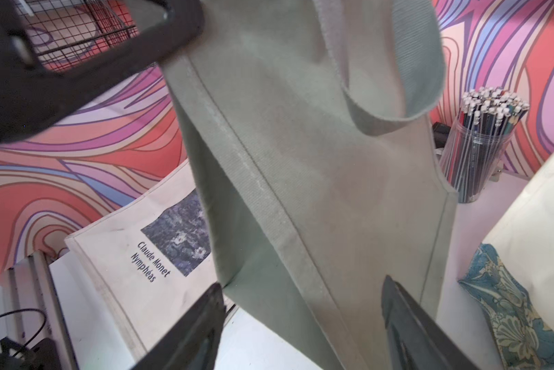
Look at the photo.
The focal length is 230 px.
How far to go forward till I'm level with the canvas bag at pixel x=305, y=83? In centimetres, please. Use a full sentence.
For the fingertips to be even with the canvas bag at pixel x=305, y=83, the arm must advance 8.1 cm.
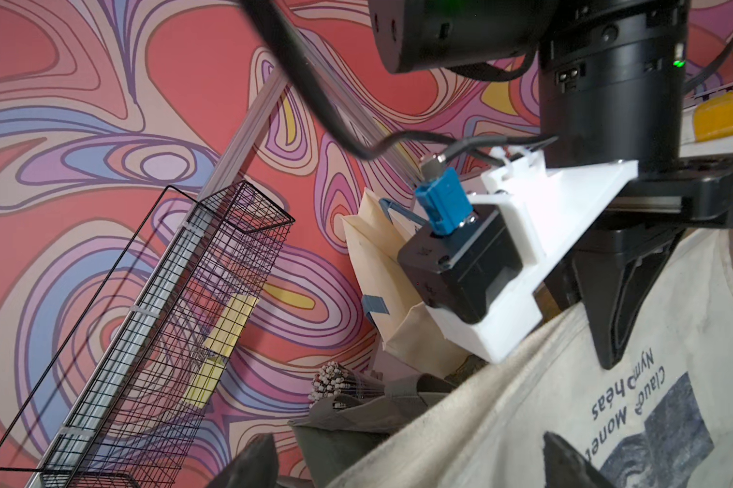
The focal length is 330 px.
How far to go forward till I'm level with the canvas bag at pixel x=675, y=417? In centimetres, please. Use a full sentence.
For the fingertips to be even with the canvas bag at pixel x=675, y=417, the arm must advance 8.0 cm.
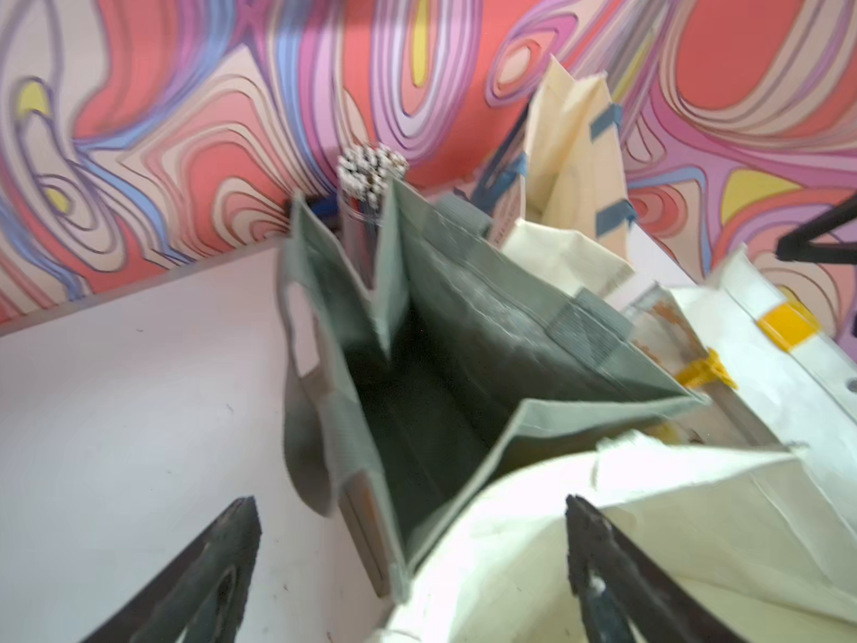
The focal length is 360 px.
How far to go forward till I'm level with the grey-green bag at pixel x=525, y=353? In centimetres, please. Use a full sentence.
For the fingertips to be even with the grey-green bag at pixel x=525, y=353, the arm must advance 17.8 cm.
